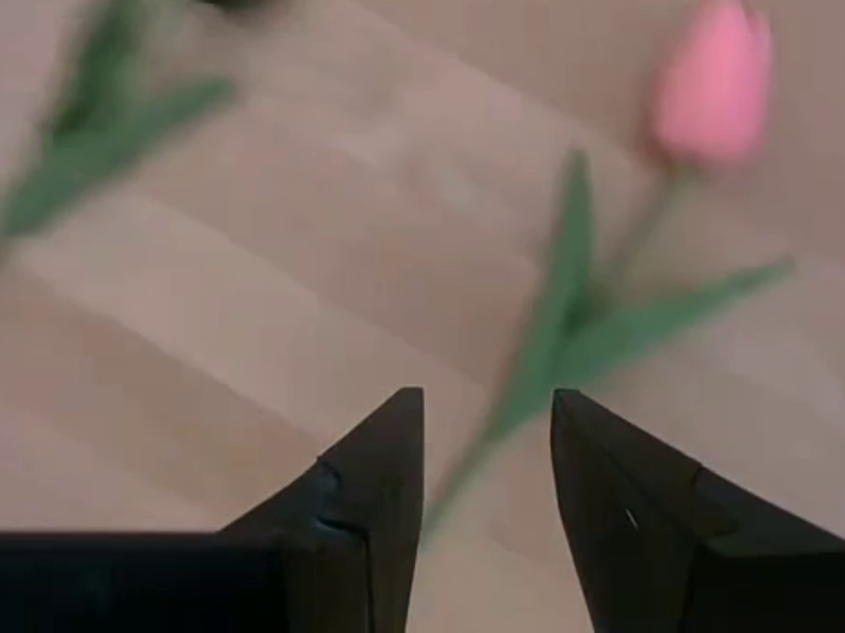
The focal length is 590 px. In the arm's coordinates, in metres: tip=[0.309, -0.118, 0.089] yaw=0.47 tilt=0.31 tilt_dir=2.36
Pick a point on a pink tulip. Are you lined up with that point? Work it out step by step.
Pink tulip: at (712, 88)
Where the gripper would land: (495, 343)
Gap right in the image ≈ 0.062 m
Gap up in the image ≈ 0.077 m
Image right, in the arm's axes = (cos(yaw), sin(yaw)) = (cos(0.47), sin(0.47)) = (0.892, 0.453)
Image up, in the arm's axes = (-sin(yaw), cos(yaw)) = (-0.453, 0.892)
Move = gap right · image right + gap up · image up = 0.062 · (0.892, 0.453) + 0.077 · (-0.453, 0.892) = (0.020, 0.097) m
New position = tip + move = (0.309, -0.118) + (0.020, 0.097) = (0.329, -0.021) m
Distance to move = √(0.020² + 0.097²) = 0.099 m
Lined up (within 0.02 m)? 0.099 ≥ 0.02, so no
